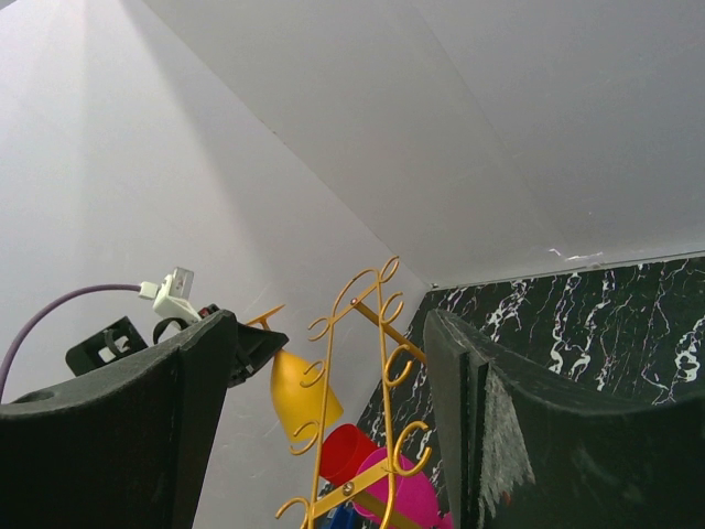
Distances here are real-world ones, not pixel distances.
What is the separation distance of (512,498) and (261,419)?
32.21 inches

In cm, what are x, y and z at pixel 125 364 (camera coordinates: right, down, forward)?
(-4.9, 2.1, 9.3)

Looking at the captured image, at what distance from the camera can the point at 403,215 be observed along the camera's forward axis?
0.93m

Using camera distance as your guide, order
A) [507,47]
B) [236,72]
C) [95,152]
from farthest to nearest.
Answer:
[236,72] → [95,152] → [507,47]

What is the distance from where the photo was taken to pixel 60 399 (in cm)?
7.0

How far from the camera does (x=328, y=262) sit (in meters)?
0.95

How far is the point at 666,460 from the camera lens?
0.04 meters

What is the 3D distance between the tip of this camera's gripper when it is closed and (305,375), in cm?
40.2

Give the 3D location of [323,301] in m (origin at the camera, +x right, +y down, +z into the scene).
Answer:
(-0.064, 0.070, 0.934)

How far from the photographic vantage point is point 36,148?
0.69 meters

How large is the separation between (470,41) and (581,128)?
7.61 inches

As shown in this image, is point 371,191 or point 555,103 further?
point 371,191

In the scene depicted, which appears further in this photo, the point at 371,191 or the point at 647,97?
the point at 371,191

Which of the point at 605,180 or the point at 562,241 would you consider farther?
the point at 562,241

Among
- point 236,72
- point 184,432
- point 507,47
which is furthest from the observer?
point 236,72

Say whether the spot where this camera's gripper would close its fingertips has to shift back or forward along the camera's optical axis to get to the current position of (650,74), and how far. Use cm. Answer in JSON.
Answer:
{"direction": "forward", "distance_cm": 35.3}

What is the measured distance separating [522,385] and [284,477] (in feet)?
2.84

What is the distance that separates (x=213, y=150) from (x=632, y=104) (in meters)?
0.69

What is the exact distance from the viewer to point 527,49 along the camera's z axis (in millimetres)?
555

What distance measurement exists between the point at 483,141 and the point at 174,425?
27.20 inches

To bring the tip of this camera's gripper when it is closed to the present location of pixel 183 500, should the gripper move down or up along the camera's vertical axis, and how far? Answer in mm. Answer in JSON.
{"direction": "down", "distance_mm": 37}

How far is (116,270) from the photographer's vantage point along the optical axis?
726mm

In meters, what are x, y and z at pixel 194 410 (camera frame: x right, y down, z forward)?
(-0.039, 0.035, 0.105)

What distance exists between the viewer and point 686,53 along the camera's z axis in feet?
1.54

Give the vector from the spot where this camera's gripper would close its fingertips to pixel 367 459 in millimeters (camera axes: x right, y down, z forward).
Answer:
(26, 228, 406)

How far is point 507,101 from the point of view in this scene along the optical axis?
622 millimetres

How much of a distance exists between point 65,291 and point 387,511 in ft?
2.13
